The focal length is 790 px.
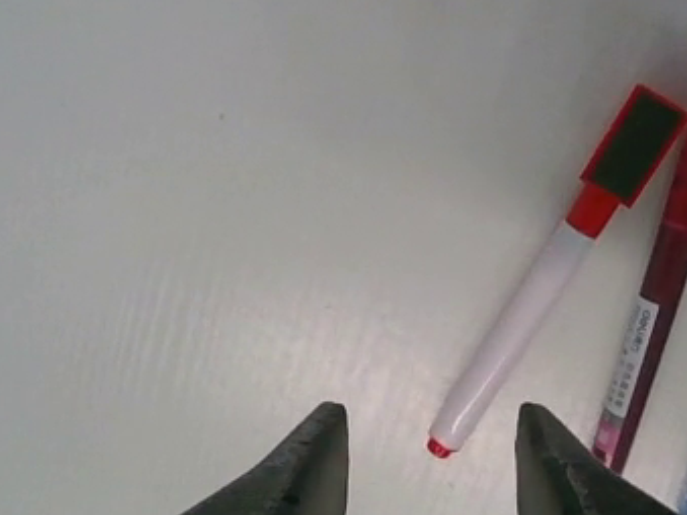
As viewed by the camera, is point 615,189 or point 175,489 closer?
point 615,189

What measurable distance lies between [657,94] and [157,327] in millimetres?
149

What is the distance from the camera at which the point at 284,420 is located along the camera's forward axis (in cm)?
22.6

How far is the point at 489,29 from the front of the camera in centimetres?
18.0

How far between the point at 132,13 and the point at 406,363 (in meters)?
0.113

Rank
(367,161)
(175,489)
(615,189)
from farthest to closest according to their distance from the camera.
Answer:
(175,489)
(367,161)
(615,189)

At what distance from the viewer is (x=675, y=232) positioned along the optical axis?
16.9 cm

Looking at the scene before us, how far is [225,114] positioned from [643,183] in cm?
10.5

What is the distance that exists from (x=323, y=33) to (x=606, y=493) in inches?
5.36

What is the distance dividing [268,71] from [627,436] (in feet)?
0.413

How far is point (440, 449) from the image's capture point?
20.6cm

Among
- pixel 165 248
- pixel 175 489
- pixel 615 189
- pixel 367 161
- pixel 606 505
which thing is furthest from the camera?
pixel 175 489

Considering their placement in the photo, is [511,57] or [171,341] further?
[171,341]

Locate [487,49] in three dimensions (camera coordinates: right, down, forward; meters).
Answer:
(0.033, -0.047, 0.182)

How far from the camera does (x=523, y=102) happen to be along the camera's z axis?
0.181 metres

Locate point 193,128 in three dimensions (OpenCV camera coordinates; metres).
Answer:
(-0.038, -0.033, 0.214)

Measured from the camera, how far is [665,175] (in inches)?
6.79

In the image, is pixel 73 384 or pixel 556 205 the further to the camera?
pixel 73 384

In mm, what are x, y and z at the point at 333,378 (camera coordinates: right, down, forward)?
(-2, 33, 217)

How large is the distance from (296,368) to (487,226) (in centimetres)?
6.8

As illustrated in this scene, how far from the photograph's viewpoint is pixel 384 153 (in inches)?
7.74

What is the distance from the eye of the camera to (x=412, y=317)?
204mm

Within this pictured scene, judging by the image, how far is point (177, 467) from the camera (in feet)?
0.805
